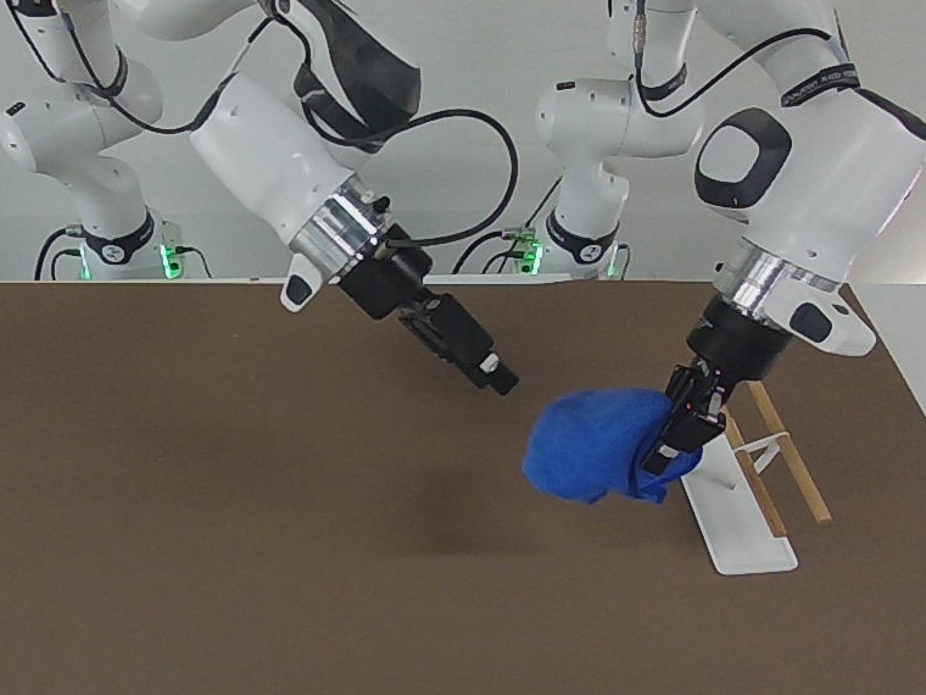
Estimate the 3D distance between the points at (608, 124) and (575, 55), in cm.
59.0
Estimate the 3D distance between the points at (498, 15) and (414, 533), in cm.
113.3
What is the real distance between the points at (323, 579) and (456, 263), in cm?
77.8
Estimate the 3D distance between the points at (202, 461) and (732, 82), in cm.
77.8
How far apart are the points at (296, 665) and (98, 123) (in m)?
0.817
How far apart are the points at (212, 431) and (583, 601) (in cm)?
54.9
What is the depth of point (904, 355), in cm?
118.1
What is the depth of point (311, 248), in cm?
62.8
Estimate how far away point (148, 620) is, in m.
0.900
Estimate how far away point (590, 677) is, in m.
0.874
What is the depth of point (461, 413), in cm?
109.0
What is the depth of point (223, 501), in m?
0.998
